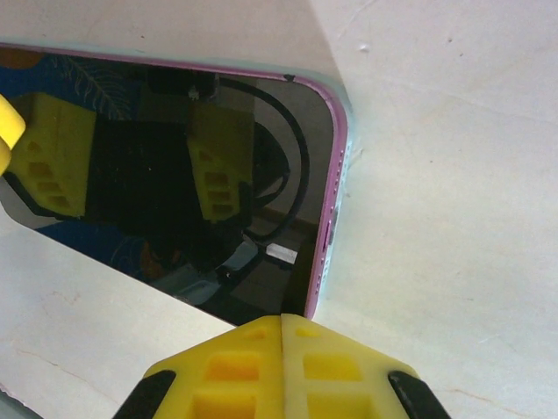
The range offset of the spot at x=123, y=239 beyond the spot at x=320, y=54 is 4.6 cm.
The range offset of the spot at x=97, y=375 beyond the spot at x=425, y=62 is 9.5 cm.
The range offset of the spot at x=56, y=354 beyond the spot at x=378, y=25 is 10.5 cm.
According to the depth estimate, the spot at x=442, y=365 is 9.5 cm from the camera.
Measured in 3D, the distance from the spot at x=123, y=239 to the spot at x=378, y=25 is 11.4 cm.
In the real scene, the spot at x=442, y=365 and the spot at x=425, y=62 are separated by 7.9 cm, point to point.
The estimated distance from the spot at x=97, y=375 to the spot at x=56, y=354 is 3.2 cm.
